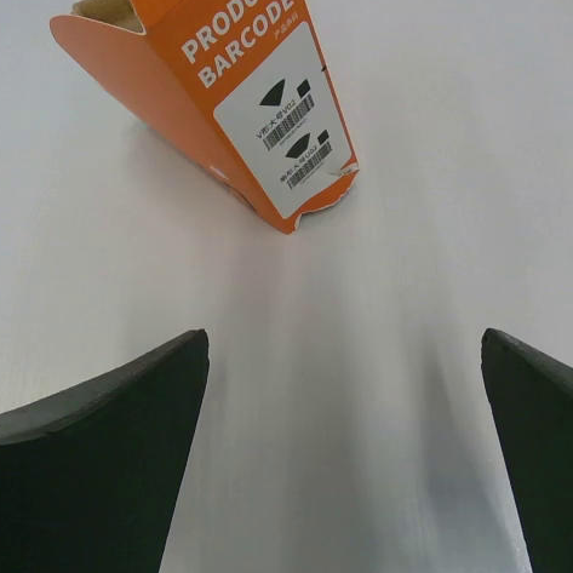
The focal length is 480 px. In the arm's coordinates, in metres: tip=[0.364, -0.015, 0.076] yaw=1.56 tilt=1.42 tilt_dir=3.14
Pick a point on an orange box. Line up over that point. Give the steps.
Orange box: at (223, 72)
Where the gripper would land: (354, 398)
Error right in the image ≈ -0.034 m
Error up in the image ≈ 0.073 m
Image right, in the arm's axes = (cos(yaw), sin(yaw)) = (cos(1.56), sin(1.56)) = (0.011, 1.000)
Image up, in the arm's axes = (-sin(yaw), cos(yaw)) = (-1.000, 0.011)
Move = error right * image right + error up * image up = -0.034 * (0.011, 1.000) + 0.073 * (-1.000, 0.011) = (-0.073, -0.033) m
Goal = tip + move = (0.364, -0.015) + (-0.073, -0.033) = (0.291, -0.048) m
Distance to move = sqrt((-0.073)^2 + (-0.033)^2) = 0.080 m
Lined up before moving (within 0.02 m)? 0.080 >= 0.02, so no
